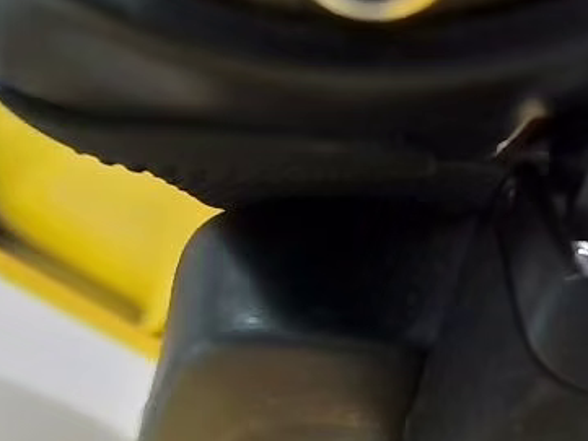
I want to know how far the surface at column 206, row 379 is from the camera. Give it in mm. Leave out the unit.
76
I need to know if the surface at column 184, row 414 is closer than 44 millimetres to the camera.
no
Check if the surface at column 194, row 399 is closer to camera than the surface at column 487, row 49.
no
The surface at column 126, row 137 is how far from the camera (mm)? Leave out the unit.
67
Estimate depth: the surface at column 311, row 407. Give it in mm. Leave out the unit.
75
